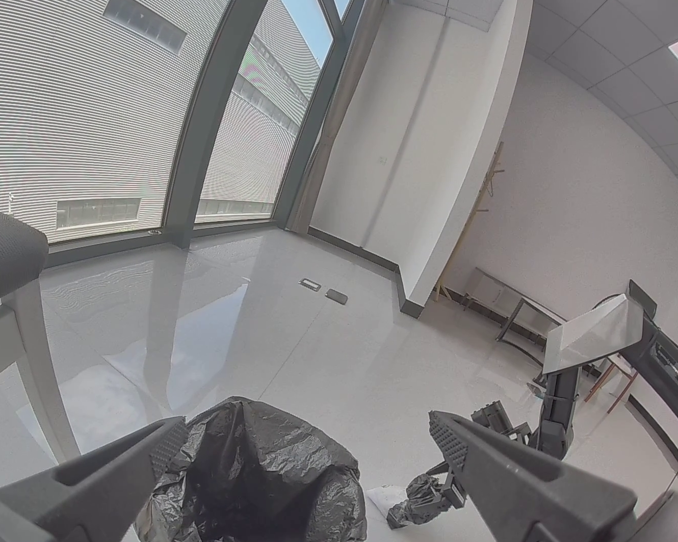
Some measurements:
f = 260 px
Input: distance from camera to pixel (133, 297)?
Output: It's about 72.1cm away.
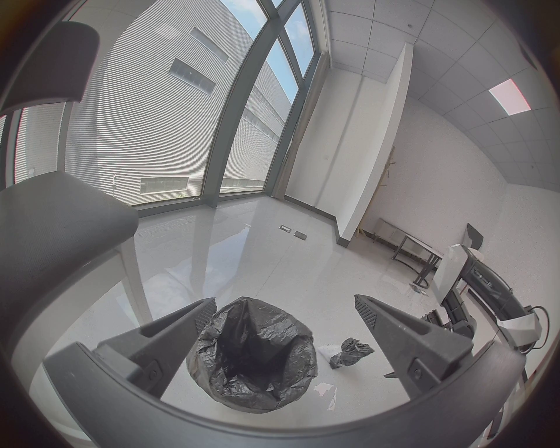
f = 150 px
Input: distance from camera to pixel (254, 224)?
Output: It's about 136.2cm away.
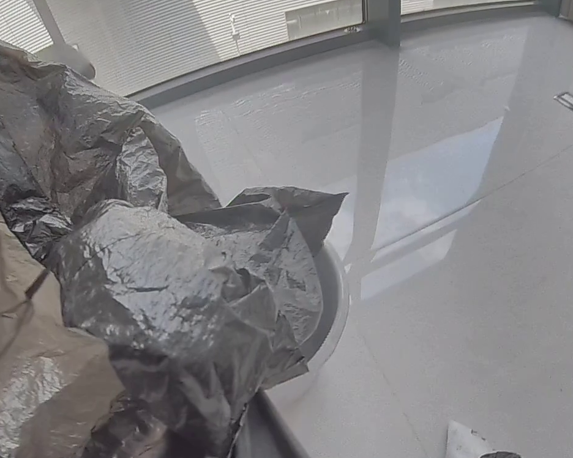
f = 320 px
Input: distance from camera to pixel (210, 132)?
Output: It's about 92.8cm away.
